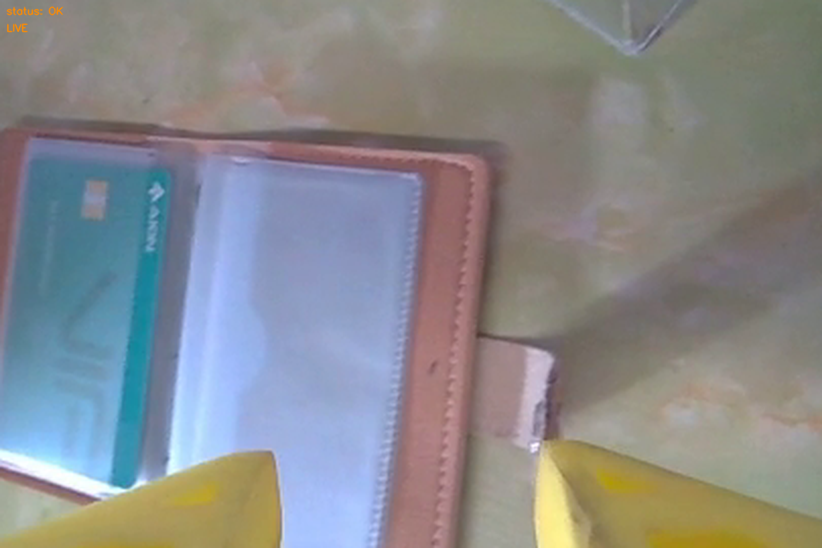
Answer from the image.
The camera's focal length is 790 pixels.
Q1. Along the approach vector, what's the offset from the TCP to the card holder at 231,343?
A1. 9.8 cm

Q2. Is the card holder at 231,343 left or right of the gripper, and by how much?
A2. 4.3 cm to the left

